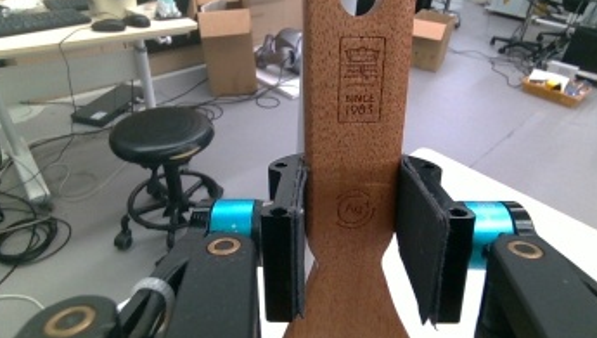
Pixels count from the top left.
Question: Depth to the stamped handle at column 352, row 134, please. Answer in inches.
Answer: 3.5 inches.

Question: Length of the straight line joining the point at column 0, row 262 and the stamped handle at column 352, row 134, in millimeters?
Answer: That's roughly 1588 millimeters.

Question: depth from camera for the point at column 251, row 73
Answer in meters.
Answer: Depth: 2.313 meters.

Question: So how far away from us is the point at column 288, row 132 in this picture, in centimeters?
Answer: It's 203.3 centimeters away.

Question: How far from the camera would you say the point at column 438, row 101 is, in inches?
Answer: Roughly 97.9 inches.

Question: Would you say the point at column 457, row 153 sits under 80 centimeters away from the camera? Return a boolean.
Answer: false

